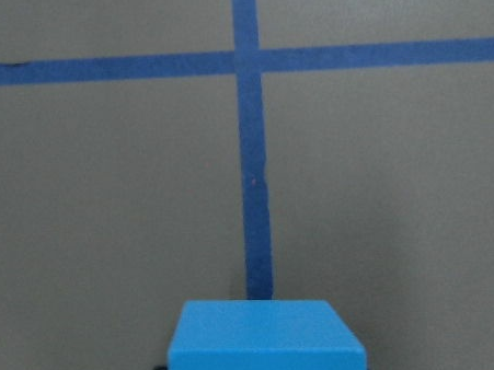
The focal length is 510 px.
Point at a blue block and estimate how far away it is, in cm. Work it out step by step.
Position in the image: (254, 340)
Edge pixels: (172, 341), (357, 341)
Apparent size = 357 - 172 = 185 px
Physical size ≈ 4.8 cm
Depth = focal length × physical size / apparent size = 510 × 4.8 / 185 = 13.2 cm
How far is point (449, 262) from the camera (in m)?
0.181
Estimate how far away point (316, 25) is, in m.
0.197
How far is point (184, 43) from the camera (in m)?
0.197
